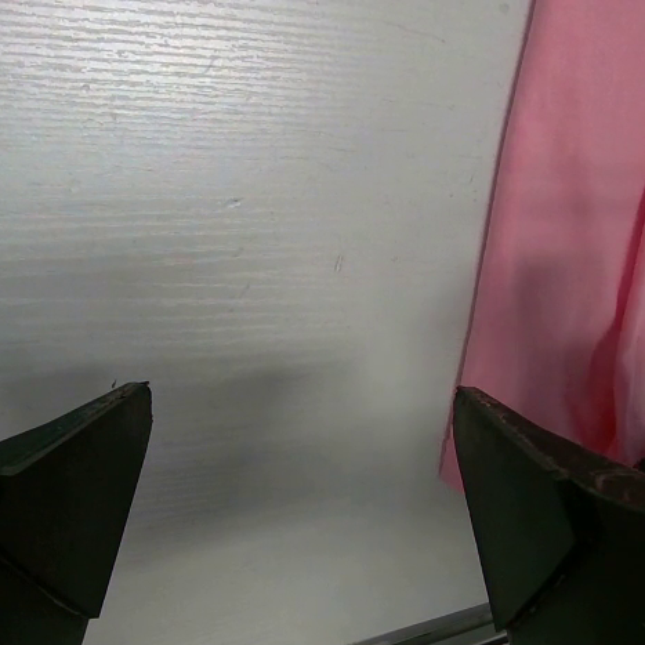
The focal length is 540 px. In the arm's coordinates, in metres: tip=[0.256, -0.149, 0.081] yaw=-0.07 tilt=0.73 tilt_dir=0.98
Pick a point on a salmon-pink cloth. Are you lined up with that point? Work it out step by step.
Salmon-pink cloth: at (637, 152)
Where the gripper would land if lowered vertically: (233, 335)
Offset right in the picture ≈ 0.200 m
Offset up in the picture ≈ 0.072 m
Picture right, in the arm's axes = (cos(yaw), sin(yaw)) = (cos(-0.07), sin(-0.07)) = (0.998, -0.070)
Picture up, in the arm's axes = (-sin(yaw), cos(yaw)) = (0.070, 0.998)
Move = offset right × picture right + offset up × picture up = 0.200 × (0.998, -0.070) + 0.072 × (0.070, 0.998) = (0.205, 0.058) m
Target = tip + move = (0.256, -0.149) + (0.205, 0.058) = (0.461, -0.091) m
Length of the move = √(0.205² + 0.058²) = 0.213 m
Lined up (within 0.02 m)? 0.213 ≥ 0.02, so no
